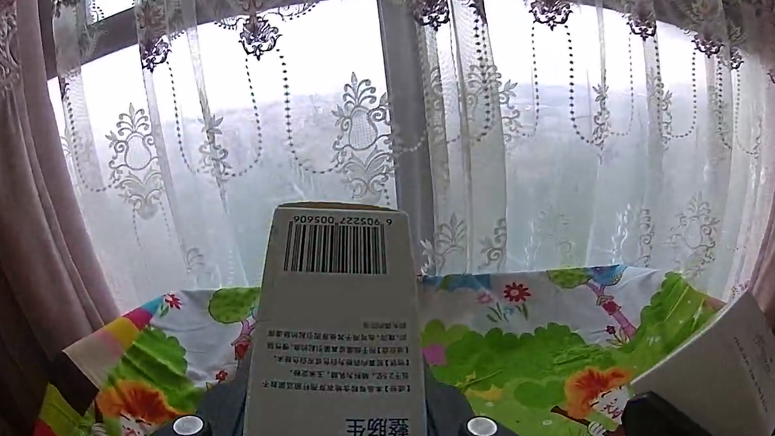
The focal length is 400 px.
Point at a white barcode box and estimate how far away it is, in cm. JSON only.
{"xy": [337, 366], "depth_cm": 8.6}
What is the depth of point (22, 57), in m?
0.42
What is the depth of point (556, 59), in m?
0.50
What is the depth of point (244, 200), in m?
0.65
